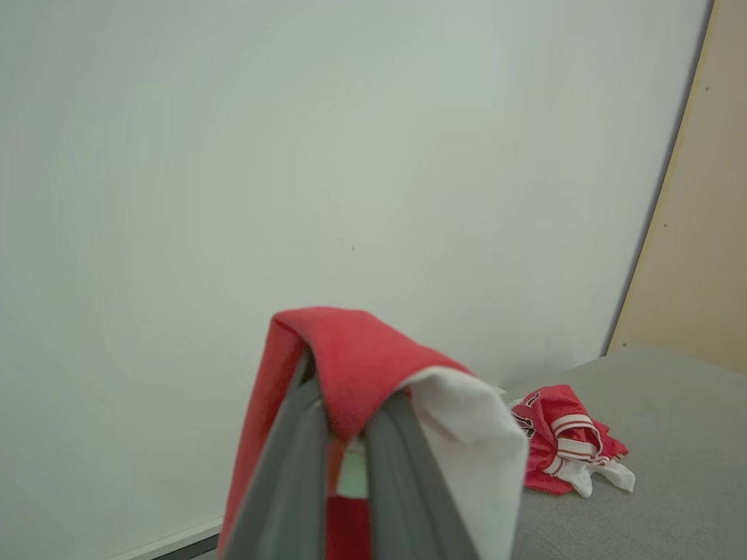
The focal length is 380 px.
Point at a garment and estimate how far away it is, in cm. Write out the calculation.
Pixel: (574, 452)
Endpoints: (561, 385), (582, 495)
Size in the image = √((582 - 561)² + (495 - 385)²) = 112 px
Actual size ≈ 14.8 cm
Depth = focal length × actual size / size in the image = 380 × 14.8 / 112 = 50.2 cm
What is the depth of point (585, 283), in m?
1.326
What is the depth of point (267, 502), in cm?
5.9
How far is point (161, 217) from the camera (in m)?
0.522
